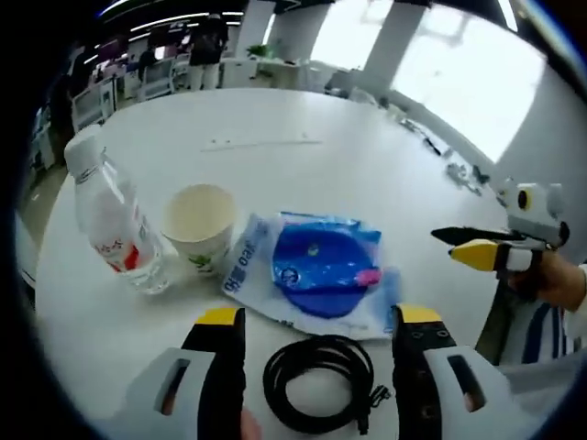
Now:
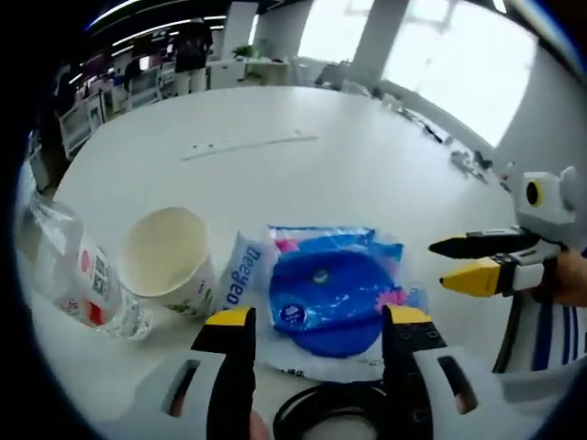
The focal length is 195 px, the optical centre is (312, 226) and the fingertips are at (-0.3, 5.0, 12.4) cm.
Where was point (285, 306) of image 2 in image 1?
[284, 269]
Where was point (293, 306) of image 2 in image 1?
[290, 270]
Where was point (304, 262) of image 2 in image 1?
[302, 236]
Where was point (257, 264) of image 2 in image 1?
[264, 237]
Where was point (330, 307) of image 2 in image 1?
[320, 275]
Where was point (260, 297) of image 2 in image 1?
[265, 263]
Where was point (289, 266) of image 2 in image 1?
[290, 237]
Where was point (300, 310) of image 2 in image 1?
[295, 274]
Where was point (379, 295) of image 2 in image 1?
[359, 271]
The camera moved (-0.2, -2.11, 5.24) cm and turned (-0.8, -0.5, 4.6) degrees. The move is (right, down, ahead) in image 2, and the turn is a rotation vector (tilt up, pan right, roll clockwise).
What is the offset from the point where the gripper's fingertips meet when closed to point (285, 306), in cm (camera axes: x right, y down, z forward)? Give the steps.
In image 1: (284, 269)
Lens distortion: too large to triangulate
Depth ≈ 15.0 cm
Right of the camera ≈ -2.2 cm
Down from the camera ≈ 6.6 cm
Offset = (right, down, depth) − fingertips = (-2.2, 6.6, 15.0) − (-0.3, 5.0, 12.4) = (-1.9, 1.6, 2.6) cm
Between the fingers? no
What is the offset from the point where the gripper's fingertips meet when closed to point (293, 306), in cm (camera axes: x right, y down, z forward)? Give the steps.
In image 1: (290, 270)
Lens distortion: too large to triangulate
Depth ≈ 15.2 cm
Right of the camera ≈ -1.5 cm
Down from the camera ≈ 6.7 cm
Offset = (right, down, depth) − fingertips = (-1.5, 6.7, 15.2) − (-0.3, 5.0, 12.4) = (-1.2, 1.7, 2.8) cm
Between the fingers? no
